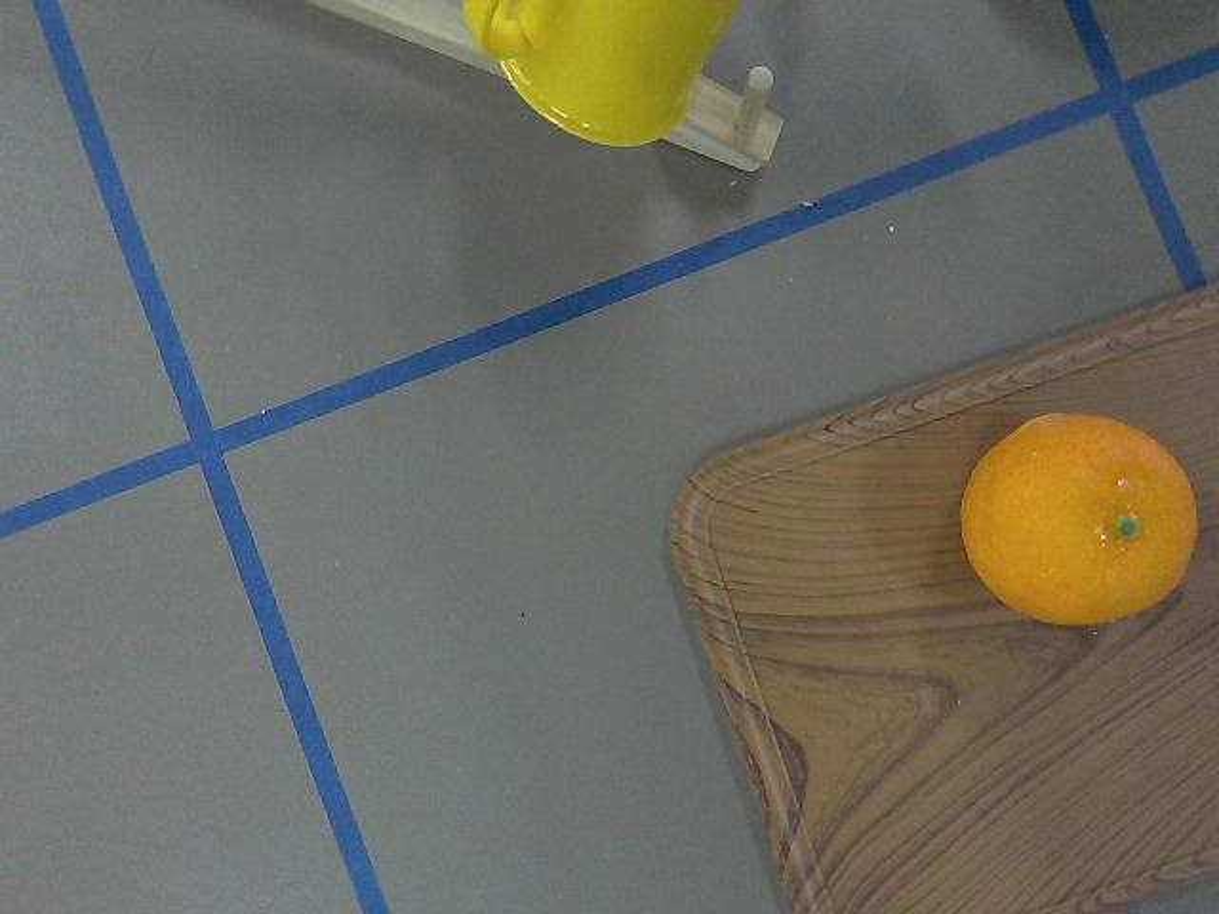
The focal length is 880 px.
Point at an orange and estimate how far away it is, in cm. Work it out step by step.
Position in the image: (1077, 505)
Opposite edges: (1079, 416), (1079, 623)
Apparent span = 623 - 416 = 207 px
Real span: about 7.2 cm
Distance from the camera = focal length * real span / apparent span = 880 * 7.2 / 207 = 30.6 cm
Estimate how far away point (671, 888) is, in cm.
35.3
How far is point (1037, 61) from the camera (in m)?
0.365
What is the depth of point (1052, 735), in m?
0.342
